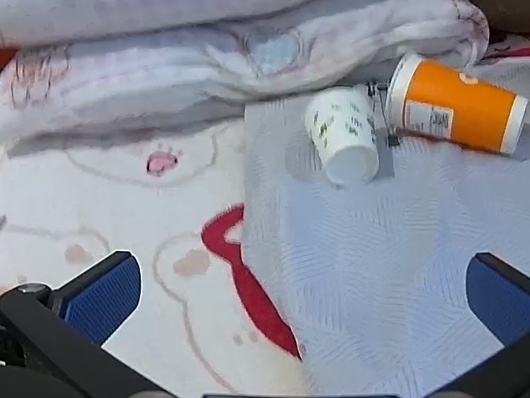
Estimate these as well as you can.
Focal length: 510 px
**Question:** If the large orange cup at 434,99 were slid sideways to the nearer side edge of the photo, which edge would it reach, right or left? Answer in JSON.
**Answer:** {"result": "right"}

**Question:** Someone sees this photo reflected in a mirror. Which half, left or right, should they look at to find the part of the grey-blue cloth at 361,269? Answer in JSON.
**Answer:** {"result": "left"}

